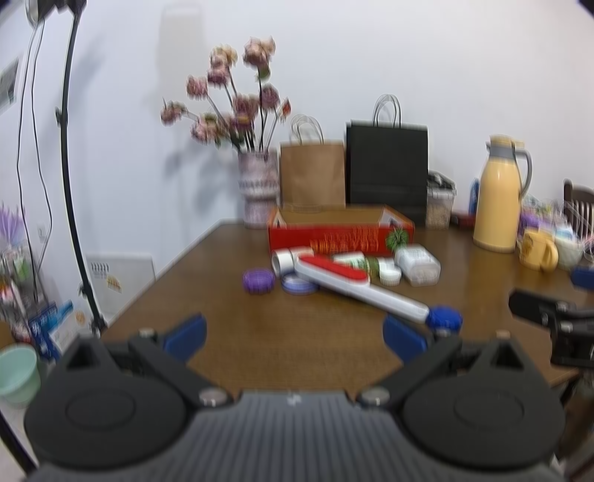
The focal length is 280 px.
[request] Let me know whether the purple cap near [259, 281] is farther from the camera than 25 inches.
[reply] No.
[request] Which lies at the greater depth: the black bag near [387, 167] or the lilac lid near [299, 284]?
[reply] The black bag.
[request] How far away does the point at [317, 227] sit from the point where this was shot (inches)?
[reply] About 23.3 inches.
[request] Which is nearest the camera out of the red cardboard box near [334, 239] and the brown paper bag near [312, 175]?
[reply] The red cardboard box.
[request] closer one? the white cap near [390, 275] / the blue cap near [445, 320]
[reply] The blue cap.
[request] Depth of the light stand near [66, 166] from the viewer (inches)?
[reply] About 23.9 inches.
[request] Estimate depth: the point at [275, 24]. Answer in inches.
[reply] About 29.6 inches.
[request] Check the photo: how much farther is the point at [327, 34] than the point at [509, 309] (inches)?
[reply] About 15.7 inches.
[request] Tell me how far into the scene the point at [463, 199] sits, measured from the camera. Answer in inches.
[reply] About 36.4 inches.
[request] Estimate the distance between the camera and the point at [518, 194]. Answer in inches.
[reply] About 22.4 inches.
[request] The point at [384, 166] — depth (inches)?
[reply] About 31.6 inches.
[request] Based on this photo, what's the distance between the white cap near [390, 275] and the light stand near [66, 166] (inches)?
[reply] About 37.0 inches.
